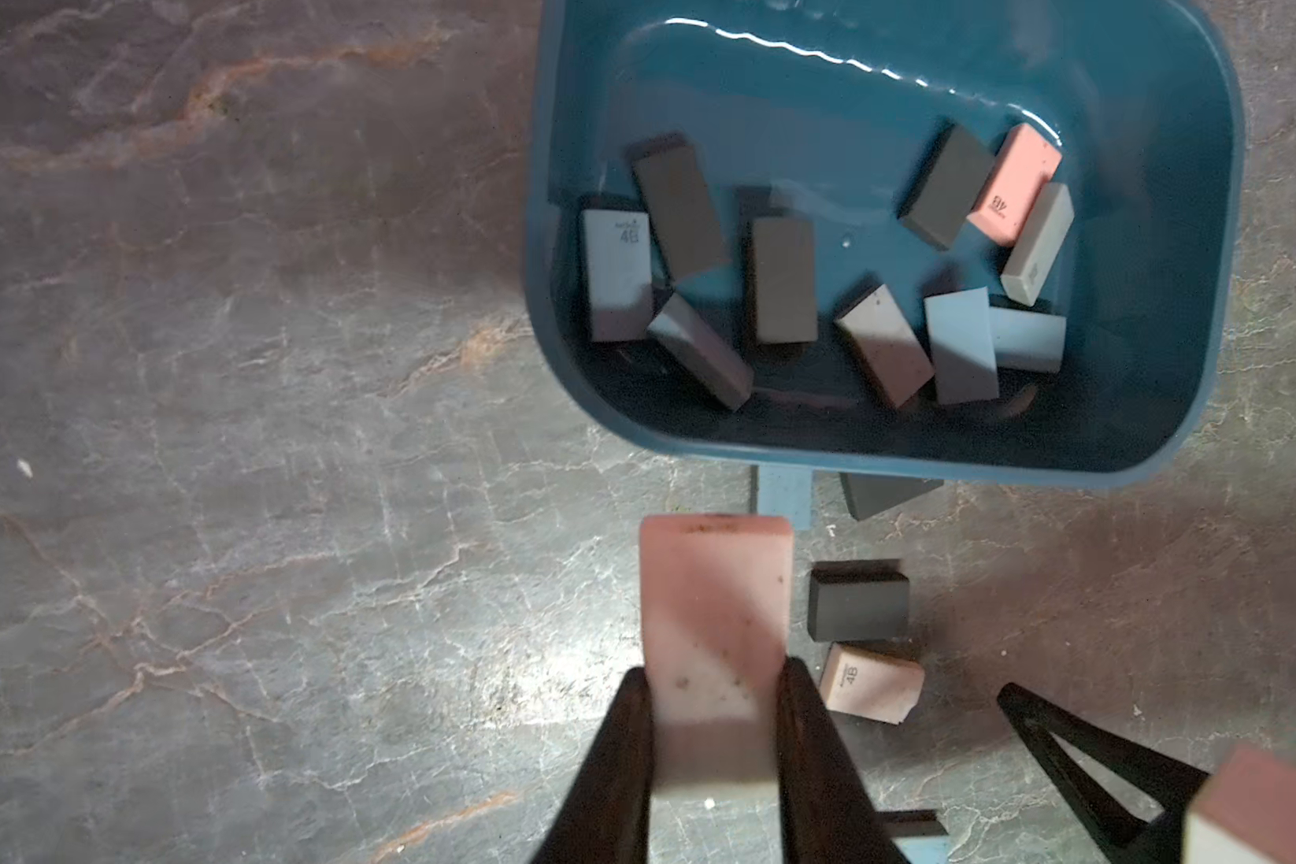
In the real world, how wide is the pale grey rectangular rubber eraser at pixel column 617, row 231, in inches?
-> 0.9 in
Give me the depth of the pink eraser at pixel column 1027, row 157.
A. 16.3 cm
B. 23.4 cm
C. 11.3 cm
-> B
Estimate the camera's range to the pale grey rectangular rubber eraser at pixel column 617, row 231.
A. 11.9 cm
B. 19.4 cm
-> B
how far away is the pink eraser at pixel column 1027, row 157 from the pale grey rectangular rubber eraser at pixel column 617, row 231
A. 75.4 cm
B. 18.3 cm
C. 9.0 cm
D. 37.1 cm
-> B
